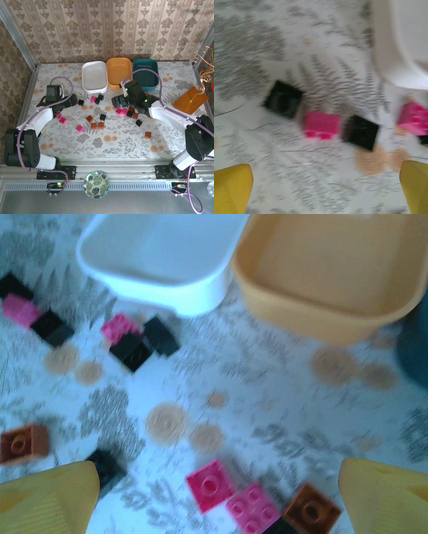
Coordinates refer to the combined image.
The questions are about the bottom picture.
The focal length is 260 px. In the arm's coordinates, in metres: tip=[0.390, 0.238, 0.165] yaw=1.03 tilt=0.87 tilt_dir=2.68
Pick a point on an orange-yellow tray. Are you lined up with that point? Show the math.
Orange-yellow tray: at (327, 273)
Spot straight below the gripper: (233, 482)
Gap right in the picture ≈ 0.116 m
Gap up in the picture ≈ 0.217 m
Picture right, in the arm's axes = (cos(yaw), sin(yaw)) = (cos(1.03), sin(1.03)) = (0.515, 0.857)
Picture up, in the arm's axes = (-sin(yaw), cos(yaw)) = (-0.857, 0.515)
Move = gap right * picture right + gap up * picture up = 0.116 * (0.515, 0.857) + 0.217 * (-0.857, 0.515) = (-0.126, 0.211) m
Target = tip + move = (0.390, 0.238) + (-0.126, 0.211) = (0.264, 0.449) m
Length of the move = sqrt((-0.126)^2 + 0.211^2) = 0.246 m
Lined up (within 0.02 m)? 0.246 >= 0.02, so no
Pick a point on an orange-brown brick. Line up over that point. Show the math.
Orange-brown brick: at (310, 507)
Spot straight below the gripper: (233, 482)
Gap right in the picture ≈ 0.057 m
Gap up in the picture ≈ -0.019 m
Picture right, in the arm's axes = (cos(yaw), sin(yaw)) = (cos(1.03), sin(1.03)) = (0.515, 0.857)
Picture up, in the arm's axes = (-sin(yaw), cos(yaw)) = (-0.857, 0.515)
Move = gap right * picture right + gap up * picture up = 0.057 * (0.515, 0.857) + (-0.019) * (-0.857, 0.515) = (0.046, 0.039) m
Target = tip + move = (0.390, 0.238) + (0.046, 0.039) = (0.436, 0.277) m
Length of the move = sqrt(0.046^2 + 0.039^2) = 0.060 m
Lined up to begin with (within 0.02 m)? 0.060 >= 0.02, so no
